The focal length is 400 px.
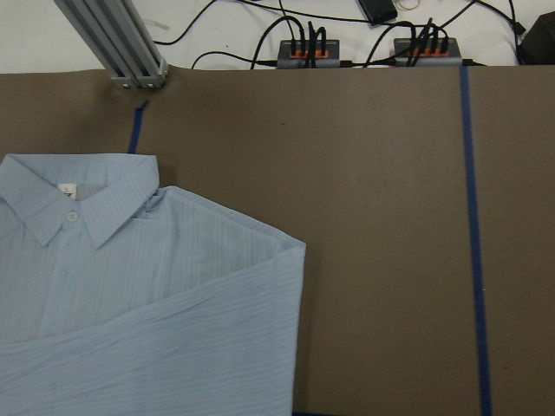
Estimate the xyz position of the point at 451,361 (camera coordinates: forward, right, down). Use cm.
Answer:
(39.2, 16.9, 15.2)

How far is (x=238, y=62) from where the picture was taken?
646mm

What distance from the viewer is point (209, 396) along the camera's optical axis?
0.399m

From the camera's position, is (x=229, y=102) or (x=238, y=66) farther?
(x=238, y=66)

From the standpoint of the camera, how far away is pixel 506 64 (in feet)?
1.977

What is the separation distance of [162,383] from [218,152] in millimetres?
262

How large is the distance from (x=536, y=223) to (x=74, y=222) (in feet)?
1.700

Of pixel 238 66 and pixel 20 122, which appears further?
pixel 238 66

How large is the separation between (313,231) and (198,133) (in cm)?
18.9

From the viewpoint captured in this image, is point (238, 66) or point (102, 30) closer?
point (102, 30)

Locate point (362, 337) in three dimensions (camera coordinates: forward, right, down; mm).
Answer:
(406, 85, 133)

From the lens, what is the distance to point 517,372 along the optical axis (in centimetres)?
38.3

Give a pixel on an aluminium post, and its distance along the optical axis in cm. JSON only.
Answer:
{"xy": [112, 43], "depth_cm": 44.3}

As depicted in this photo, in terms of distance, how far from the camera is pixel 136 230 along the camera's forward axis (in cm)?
46.4

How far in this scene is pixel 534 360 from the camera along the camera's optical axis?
15.16 inches

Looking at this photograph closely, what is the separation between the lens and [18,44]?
0.702 m

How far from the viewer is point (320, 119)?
0.487 metres

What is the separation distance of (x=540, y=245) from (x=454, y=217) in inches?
3.52
